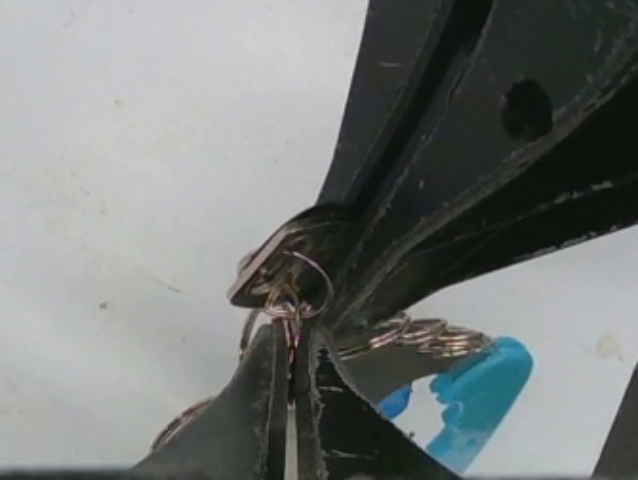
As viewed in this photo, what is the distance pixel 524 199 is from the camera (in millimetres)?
142

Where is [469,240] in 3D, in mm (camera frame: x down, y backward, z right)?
(0, -148, 30)

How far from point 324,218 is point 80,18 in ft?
1.31

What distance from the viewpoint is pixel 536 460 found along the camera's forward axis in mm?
345

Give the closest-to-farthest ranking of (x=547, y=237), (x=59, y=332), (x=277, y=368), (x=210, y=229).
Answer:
(x=277, y=368) < (x=547, y=237) < (x=59, y=332) < (x=210, y=229)

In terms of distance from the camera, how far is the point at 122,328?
0.37 meters

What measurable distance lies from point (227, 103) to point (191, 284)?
12.2 cm

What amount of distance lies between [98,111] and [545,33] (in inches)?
15.25

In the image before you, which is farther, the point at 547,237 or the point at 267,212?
the point at 267,212

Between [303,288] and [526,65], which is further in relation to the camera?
[303,288]

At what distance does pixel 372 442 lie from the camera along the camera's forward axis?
0.287ft

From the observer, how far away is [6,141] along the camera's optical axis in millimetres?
427

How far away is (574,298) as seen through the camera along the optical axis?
0.39m

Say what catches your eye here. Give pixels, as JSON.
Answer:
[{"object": "keyring", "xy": [299, 290]}]

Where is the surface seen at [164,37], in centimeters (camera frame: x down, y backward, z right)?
(-12.9, -47.1, -9.8)

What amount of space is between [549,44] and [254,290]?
0.259 ft

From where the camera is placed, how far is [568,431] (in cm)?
35.2

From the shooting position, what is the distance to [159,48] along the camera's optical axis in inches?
18.36
